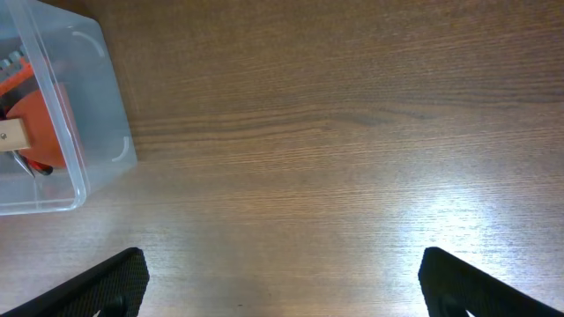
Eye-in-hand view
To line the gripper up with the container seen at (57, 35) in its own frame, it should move 19.2 centimeters to the left and 6.5 centimeters up.
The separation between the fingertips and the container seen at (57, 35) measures 27.9 centimeters.
